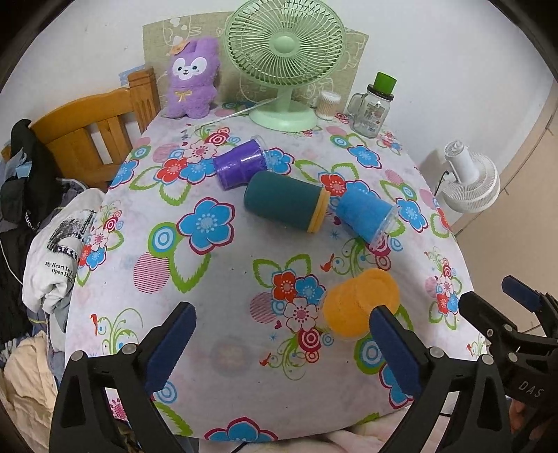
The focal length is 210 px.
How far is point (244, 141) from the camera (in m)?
0.41
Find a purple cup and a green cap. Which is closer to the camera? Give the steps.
Purple cup: at (239, 164), depth ≈ 29.1 cm
Green cap: at (385, 83), depth ≈ 36.5 cm
Compare the depths: 29.1 < 36.5
Closer to the camera: purple cup
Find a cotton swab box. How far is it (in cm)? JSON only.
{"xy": [330, 105], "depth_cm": 47.5}
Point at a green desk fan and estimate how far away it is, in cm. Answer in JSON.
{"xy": [284, 59], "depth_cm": 27.2}
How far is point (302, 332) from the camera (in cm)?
23.5
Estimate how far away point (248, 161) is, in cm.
29.2
